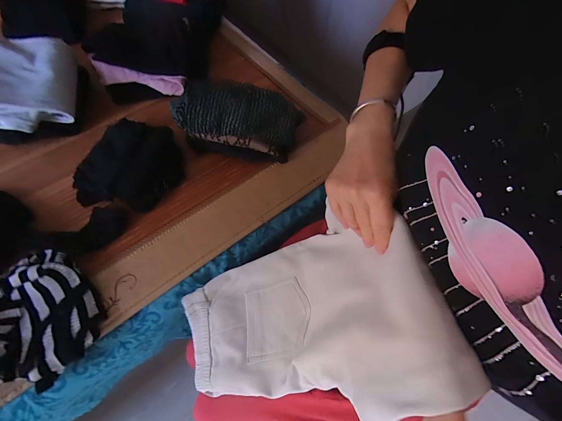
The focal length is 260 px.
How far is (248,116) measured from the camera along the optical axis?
1.868 feet

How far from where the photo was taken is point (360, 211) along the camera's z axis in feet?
0.930

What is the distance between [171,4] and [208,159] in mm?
564

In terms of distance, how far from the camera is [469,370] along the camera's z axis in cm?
19.5

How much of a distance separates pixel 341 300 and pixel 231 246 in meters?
0.292

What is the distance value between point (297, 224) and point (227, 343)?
0.287 meters

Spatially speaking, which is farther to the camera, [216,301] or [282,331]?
[216,301]

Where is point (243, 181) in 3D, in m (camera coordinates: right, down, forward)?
(-0.091, -0.069, 0.617)

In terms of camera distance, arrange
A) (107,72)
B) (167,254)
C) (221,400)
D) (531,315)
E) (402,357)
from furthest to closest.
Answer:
(107,72), (167,254), (221,400), (402,357), (531,315)

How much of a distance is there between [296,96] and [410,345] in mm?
699

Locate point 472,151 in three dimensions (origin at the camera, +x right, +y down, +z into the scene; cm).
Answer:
(15.0, -4.6, 20.1)

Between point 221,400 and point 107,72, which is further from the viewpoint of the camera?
point 107,72

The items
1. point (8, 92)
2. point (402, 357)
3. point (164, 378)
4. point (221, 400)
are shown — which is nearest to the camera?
point (402, 357)

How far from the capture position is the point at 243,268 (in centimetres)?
48.5

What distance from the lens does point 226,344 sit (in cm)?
43.1

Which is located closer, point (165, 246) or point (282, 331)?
point (282, 331)

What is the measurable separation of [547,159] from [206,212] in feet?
1.753

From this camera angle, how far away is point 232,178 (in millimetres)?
623

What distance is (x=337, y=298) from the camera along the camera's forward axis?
0.342 meters

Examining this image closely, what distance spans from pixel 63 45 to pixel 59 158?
288 millimetres

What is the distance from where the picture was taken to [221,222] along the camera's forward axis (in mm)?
561

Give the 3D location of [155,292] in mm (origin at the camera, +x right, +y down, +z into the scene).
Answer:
(-246, 160, 501)

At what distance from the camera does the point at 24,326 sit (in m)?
0.437
